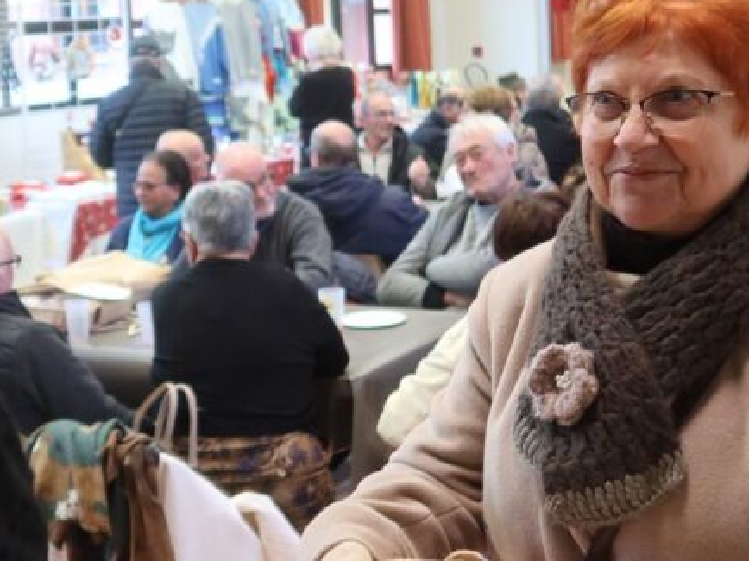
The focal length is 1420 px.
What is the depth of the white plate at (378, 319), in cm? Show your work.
Endpoints: (342, 319), (406, 319)
Physical size: about 21.4 cm
Size in pixels = 406 - 342 = 64 px
Depth = focal length * physical size / size in pixels = 1420 * 21.4 / 64 = 474.8 cm
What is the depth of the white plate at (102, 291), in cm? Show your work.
Endpoints: (63, 288), (132, 296)
Physical size: about 23.9 cm
Size in pixels = sqrt((132 - 63)^2 + (296 - 288)^2) = 69 px
Depth = focal length * physical size / size in pixels = 1420 * 23.9 / 69 = 491.9 cm
